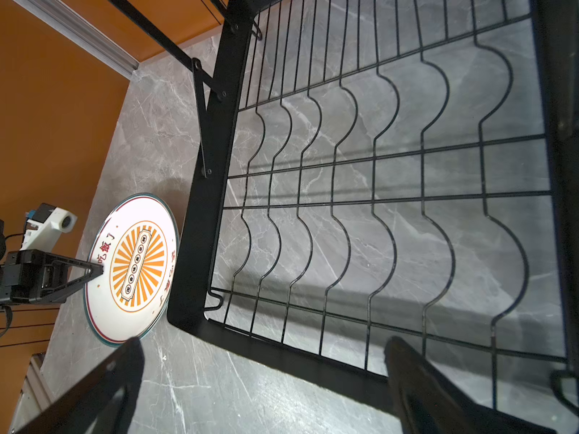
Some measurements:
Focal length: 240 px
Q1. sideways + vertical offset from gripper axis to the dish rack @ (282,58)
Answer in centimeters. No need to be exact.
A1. right by 2 cm; up by 11 cm

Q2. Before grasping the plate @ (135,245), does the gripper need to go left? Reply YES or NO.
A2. YES

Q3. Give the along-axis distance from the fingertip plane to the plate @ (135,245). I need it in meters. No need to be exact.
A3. 0.26 m

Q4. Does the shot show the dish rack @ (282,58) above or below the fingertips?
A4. above

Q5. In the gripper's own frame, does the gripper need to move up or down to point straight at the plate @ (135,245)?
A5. down

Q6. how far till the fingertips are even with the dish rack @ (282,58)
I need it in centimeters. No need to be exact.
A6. 32 cm

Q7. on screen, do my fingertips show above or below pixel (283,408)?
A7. above

